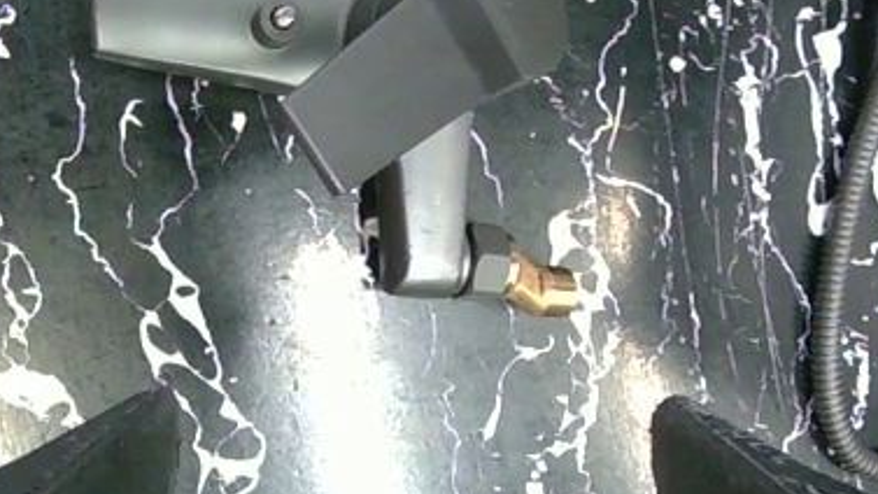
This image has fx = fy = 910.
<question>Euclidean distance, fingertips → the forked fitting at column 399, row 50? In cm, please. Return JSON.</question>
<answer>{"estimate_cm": 11.3}</answer>
